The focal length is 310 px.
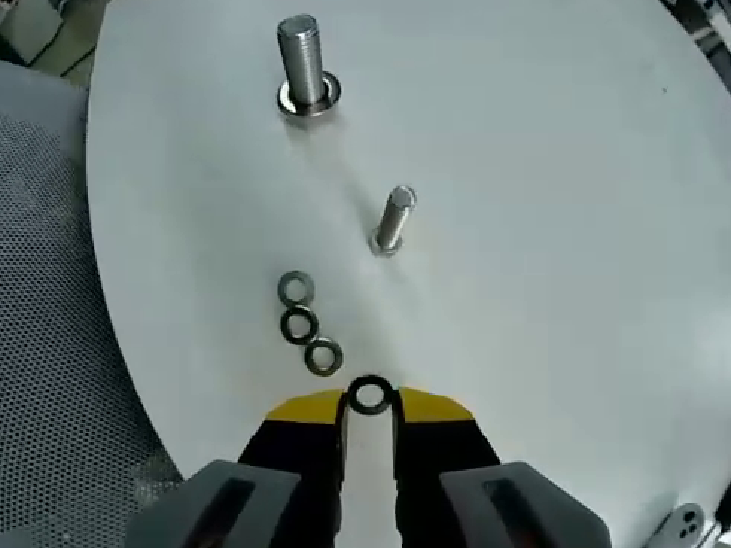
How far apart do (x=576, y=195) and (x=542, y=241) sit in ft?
0.161

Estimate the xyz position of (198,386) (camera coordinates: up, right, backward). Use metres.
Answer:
(-0.062, -0.089, -0.146)

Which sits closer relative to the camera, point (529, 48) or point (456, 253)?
point (456, 253)

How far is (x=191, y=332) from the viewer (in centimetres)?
15.0

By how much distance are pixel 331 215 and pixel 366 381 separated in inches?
3.36

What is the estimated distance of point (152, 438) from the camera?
0.147 metres

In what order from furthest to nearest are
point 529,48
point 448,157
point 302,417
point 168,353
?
point 529,48, point 448,157, point 168,353, point 302,417

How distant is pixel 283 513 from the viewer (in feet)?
0.152

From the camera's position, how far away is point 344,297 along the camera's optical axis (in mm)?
157

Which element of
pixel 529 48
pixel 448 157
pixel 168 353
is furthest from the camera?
pixel 529 48

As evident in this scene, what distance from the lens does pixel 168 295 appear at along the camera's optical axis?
152 millimetres

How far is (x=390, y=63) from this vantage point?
0.179m

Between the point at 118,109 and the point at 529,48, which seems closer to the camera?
the point at 118,109

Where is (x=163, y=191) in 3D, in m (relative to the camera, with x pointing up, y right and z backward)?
(0.049, -0.123, -0.159)

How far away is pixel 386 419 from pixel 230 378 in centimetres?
8.3

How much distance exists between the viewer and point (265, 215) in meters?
0.160

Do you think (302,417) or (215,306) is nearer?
(302,417)

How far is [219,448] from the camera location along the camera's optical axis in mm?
141

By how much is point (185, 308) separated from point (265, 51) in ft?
0.597

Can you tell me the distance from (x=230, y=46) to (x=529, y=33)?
0.258 metres

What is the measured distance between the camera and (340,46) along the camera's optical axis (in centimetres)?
17.9

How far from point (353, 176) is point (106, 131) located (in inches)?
7.91

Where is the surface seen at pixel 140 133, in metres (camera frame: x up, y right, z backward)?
(0.096, -0.158, -0.164)
